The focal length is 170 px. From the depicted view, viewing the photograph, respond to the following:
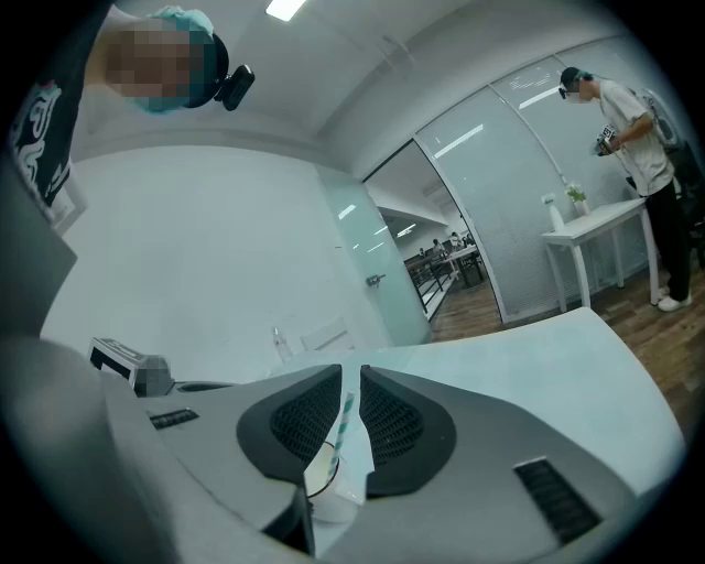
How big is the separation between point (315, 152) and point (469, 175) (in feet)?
6.718

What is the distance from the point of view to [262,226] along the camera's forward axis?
103.3 centimetres

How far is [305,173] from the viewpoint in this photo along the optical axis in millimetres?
1489

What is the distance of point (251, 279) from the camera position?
0.892 m

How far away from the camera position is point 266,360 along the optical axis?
0.803 metres

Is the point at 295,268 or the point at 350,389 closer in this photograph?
the point at 350,389

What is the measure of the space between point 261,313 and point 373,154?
88.82 inches

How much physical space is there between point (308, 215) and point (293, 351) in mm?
1074

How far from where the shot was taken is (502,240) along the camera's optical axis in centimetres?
127.4

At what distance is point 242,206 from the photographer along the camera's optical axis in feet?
3.166

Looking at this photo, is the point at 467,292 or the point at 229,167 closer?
the point at 229,167

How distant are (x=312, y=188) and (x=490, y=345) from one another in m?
1.733

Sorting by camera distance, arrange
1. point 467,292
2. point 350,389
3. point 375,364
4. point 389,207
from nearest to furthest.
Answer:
point 350,389
point 375,364
point 389,207
point 467,292

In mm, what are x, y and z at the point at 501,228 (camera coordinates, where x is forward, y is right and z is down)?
(1256, 1427, -517)

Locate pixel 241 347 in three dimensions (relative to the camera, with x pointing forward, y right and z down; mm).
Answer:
(745, -582, 341)

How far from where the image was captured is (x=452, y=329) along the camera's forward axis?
6.432 ft

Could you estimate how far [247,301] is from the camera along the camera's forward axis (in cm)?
84.1

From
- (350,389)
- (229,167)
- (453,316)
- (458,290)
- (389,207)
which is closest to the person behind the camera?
(350,389)

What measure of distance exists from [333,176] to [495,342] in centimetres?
195.7

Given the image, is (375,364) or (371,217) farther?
(371,217)

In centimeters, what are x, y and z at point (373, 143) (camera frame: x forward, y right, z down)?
(182.9, 27.0, -183.1)

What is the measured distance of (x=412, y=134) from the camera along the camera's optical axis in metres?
1.511

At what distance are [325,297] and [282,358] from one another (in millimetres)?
509
